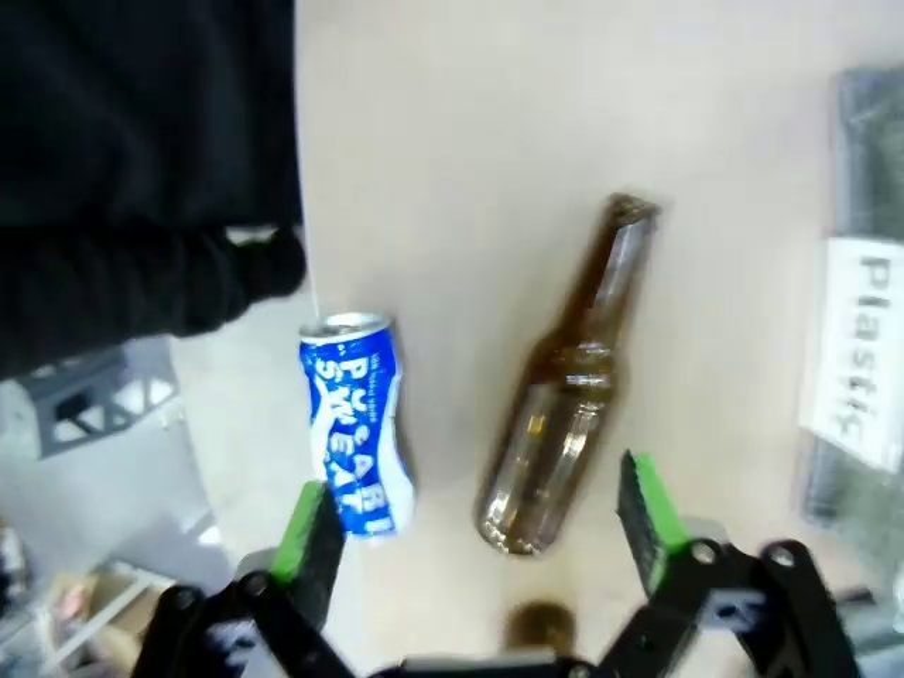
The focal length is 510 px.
### need width of the blue can seen at column 356, row 442
Measure in centimeters. Number only.
5.0

### Could you tell me how long the blue can seen at column 356, row 442 is in the real world in centimeters? Number only.
13.3

### Depth to the blue can seen at column 356, row 442, please. Measure in centimeters. Number only.
27.8

